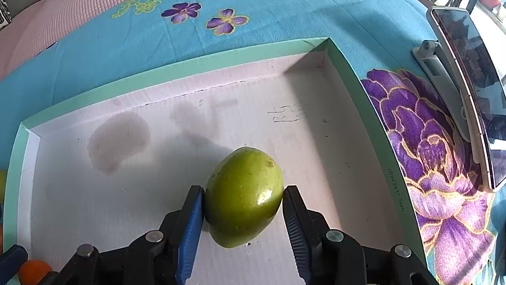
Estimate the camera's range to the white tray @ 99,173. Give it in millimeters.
approx. 156 millimetres
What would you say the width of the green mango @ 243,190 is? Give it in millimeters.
approx. 46 millimetres
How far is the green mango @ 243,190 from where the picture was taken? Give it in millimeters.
approx. 102 millimetres
